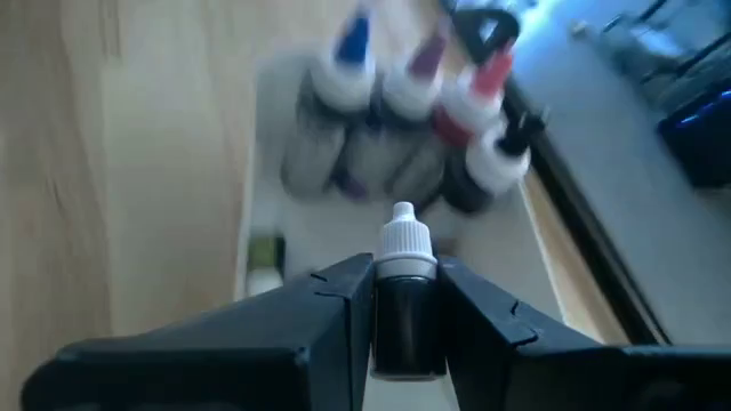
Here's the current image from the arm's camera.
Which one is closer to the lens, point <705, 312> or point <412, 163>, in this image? Point <412, 163>
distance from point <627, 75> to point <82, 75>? Roughly 3082 millimeters
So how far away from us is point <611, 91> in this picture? Roughly 2311 millimeters
